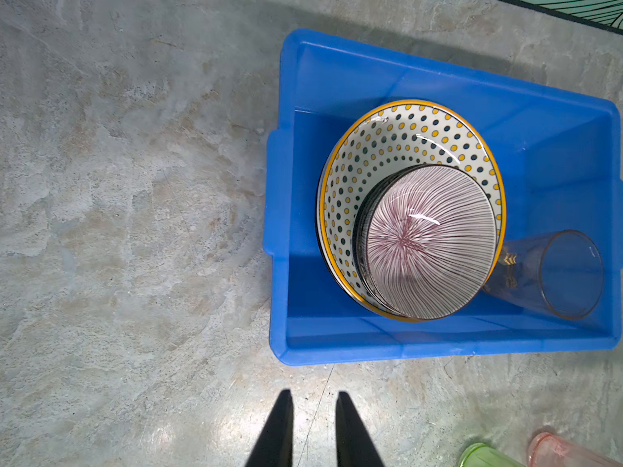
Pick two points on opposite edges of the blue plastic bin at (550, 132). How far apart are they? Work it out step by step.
Real span ~ 23.7 cm
Edges: (444, 63), (444, 355)
Span in the image = 355 - 63 = 292 px
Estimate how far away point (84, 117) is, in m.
0.263
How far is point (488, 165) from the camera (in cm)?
29.2
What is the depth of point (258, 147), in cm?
30.0
